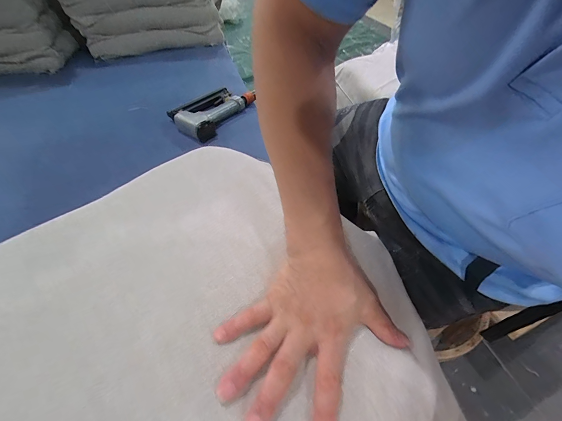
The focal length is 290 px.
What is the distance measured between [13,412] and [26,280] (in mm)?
135

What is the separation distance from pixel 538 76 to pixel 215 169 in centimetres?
39.8

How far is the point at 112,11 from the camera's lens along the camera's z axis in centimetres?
89.1

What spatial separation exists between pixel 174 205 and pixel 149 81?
71.2 cm

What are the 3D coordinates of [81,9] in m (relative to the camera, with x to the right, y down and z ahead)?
(-0.604, -0.608, 0.861)

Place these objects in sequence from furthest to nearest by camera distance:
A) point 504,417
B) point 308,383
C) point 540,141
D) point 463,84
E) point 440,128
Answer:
point 504,417
point 308,383
point 440,128
point 463,84
point 540,141

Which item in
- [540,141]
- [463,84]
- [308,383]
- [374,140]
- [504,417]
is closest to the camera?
[540,141]

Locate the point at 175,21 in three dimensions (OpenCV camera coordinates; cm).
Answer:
(-36.0, -64.5, 97.0)

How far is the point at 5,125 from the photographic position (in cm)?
72.3

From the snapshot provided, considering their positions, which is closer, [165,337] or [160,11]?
[165,337]

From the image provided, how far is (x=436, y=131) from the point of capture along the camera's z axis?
244mm

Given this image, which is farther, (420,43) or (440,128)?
(440,128)

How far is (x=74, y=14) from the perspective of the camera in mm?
862

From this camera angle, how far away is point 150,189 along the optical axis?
427 mm

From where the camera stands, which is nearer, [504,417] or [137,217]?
[137,217]

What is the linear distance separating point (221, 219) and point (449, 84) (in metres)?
0.298

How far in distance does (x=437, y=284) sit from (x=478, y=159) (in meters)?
0.238

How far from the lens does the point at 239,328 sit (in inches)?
11.62

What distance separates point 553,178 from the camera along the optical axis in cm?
17.3

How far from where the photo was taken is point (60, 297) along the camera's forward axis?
30.9cm

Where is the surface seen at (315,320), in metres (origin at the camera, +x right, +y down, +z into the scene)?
(0.034, 0.109, 0.282)

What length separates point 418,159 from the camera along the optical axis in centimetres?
28.9

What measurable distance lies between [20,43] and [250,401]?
1136mm
